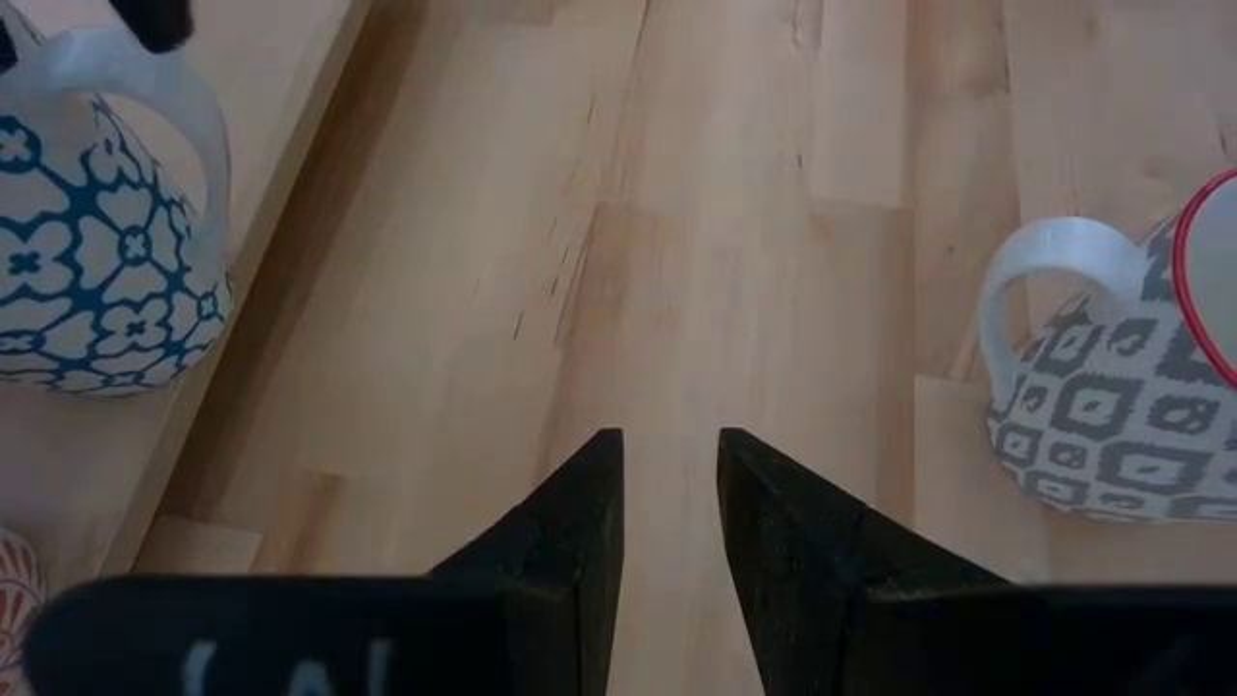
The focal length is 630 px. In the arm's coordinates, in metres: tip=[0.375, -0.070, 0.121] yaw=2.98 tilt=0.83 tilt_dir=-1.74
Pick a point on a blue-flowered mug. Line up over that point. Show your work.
Blue-flowered mug: at (97, 213)
Spot straight below the gripper: (653, 574)
Gap right in the picture ≈ -0.145 m
Gap up in the picture ≈ 0.073 m
Picture right, in the arm's axes = (cos(yaw), sin(yaw)) = (cos(2.98), sin(2.98)) = (-0.987, 0.161)
Picture up, in the arm's axes = (-sin(yaw), cos(yaw)) = (-0.161, -0.987)
Move = gap right × picture right + gap up × picture up = -0.145 × (-0.987, 0.161) + 0.073 × (-0.161, -0.987) = (0.131, -0.095) m
Goal = tip + move = (0.375, -0.070) + (0.131, -0.095) = (0.506, -0.165) m
Length of the move = √(0.131² + (-0.095)²) = 0.162 m
Lined up before the move (within 0.02 m)? 0.162 ≥ 0.02, so no
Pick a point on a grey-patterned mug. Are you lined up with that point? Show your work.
Grey-patterned mug: at (1120, 387)
Spot straight below the gripper: (653, 574)
Gap right in the picture ≈ 0.124 m
Gap up in the picture ≈ 0.034 m
Picture right, in the arm's axes = (cos(yaw), sin(yaw)) = (cos(2.98), sin(2.98)) = (-0.987, 0.161)
Picture up, in the arm's axes = (-sin(yaw), cos(yaw)) = (-0.161, -0.987)
Move = gap right × picture right + gap up × picture up = 0.124 × (-0.987, 0.161) + 0.034 × (-0.161, -0.987) = (-0.128, -0.014) m
Goal = tip + move = (0.375, -0.070) + (-0.128, -0.014) = (0.247, -0.084) m
Length of the move = √((-0.128)² + (-0.014)²) = 0.129 m
Lined up (within 0.02 m)? 0.129 ≥ 0.02, so no
